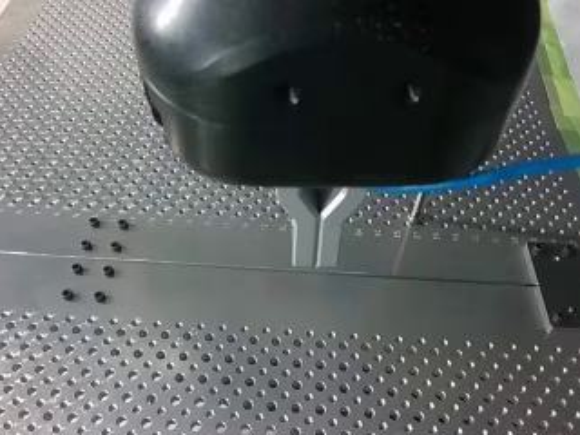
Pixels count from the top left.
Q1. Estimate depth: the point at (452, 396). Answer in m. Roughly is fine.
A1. 0.46 m

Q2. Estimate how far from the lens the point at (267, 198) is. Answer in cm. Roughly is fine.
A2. 61 cm

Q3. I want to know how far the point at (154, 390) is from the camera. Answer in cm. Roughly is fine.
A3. 45 cm

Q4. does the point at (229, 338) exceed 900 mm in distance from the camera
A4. no

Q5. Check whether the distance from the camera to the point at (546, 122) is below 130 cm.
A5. yes

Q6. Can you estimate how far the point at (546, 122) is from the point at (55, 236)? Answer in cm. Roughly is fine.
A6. 60 cm

